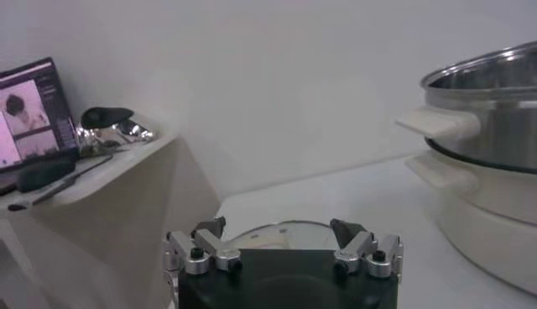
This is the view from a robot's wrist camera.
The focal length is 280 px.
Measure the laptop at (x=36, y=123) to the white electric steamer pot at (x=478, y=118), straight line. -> Roughly 942 millimeters.
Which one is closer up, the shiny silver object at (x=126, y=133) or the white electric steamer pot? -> The white electric steamer pot.
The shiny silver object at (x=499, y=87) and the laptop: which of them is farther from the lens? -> The laptop.
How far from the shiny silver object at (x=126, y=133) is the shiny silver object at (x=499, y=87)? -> Roughly 724 millimeters.
